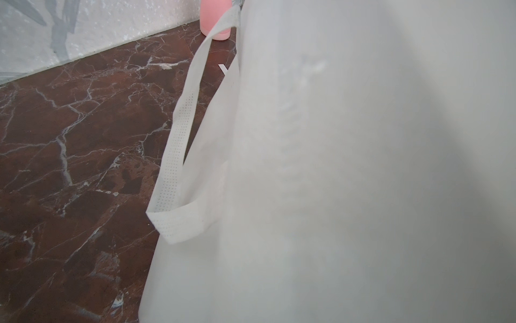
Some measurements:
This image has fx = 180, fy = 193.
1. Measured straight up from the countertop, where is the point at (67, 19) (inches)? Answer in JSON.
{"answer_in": 1.6}
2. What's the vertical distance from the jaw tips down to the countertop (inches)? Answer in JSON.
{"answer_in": 6.6}
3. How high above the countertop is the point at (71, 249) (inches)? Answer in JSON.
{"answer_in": 0.0}
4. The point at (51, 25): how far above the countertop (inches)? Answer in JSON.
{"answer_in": 1.5}
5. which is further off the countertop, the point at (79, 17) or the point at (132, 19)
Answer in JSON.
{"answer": "point at (79, 17)"}
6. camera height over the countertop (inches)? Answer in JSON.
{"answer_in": 10.7}
